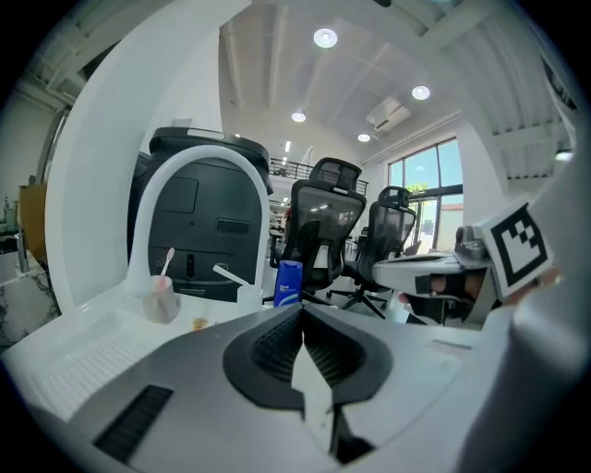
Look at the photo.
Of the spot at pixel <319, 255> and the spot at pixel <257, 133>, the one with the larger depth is the spot at pixel <257, 133>.
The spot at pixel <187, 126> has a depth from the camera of 116.3 centimetres.
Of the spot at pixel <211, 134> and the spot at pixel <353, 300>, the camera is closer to the spot at pixel <211, 134>.
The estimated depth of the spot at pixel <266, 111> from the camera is 409.1 centimetres.
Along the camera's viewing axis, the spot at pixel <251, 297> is 26.8 centimetres out.
